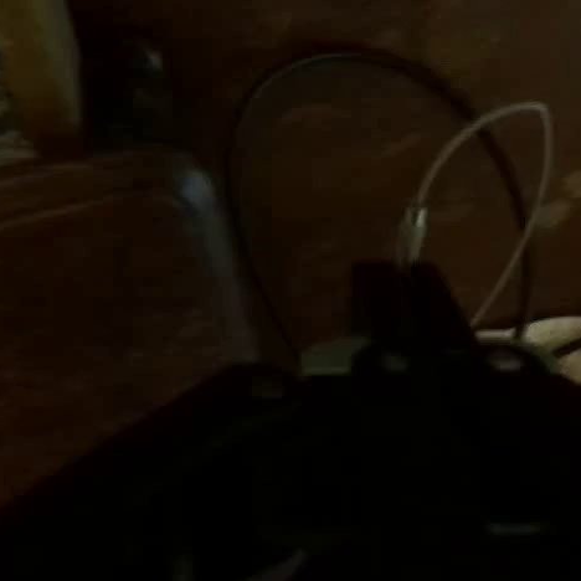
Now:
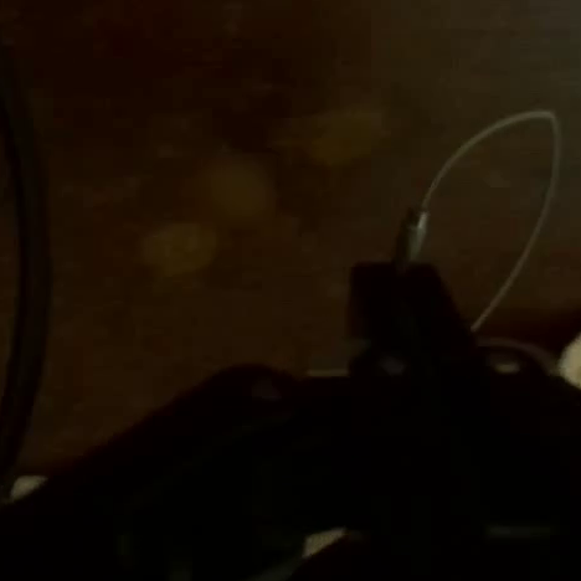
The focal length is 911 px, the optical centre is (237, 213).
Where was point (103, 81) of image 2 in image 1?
[523, 149]
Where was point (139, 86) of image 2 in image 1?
[538, 148]
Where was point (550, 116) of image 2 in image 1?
out of view
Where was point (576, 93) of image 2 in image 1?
out of view
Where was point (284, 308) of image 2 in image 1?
out of view
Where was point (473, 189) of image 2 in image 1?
out of view
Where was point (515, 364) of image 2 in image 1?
on the gripper
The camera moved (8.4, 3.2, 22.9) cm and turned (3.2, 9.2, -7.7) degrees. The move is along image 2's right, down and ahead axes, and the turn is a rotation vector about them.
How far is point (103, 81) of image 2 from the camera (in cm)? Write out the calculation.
Match in image 1: (523, 149)
Lens distortion: small
Without the rotation = (523, 149) rotated by (-3.2, -9.2, 7.7) degrees = (371, 229)
Parallax in x = 371 - 103 = 268 px
Pixels from centre = 371 - 237 = 134 px
Depth = (focal length · move right - pixels from centre · move ahead) / parallax = (911 · 8.4 - 134 · 22.9) / 268 = (7652.4 - 3068.6) / 268 = 4583.8 / 268 = 17.1 cm
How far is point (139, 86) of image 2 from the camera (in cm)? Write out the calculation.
Match in image 1: (538, 148)
Lens distortion: small
Without the rotation = (538, 148) rotated by (-3.2, -9.2, 7.7) degrees = (385, 230)
Parallax in x = 385 - 139 = 246 px
Pixels from centre = 385 - 237 = 148 px
Depth = (focal length · move right - pixels from centre · move ahead) / parallax = (911 · 8.4 - 148 · 22.9) / 246 = (7652.4 - 3389.2) / 246 = 4263.2 / 246 = 17.3 cm
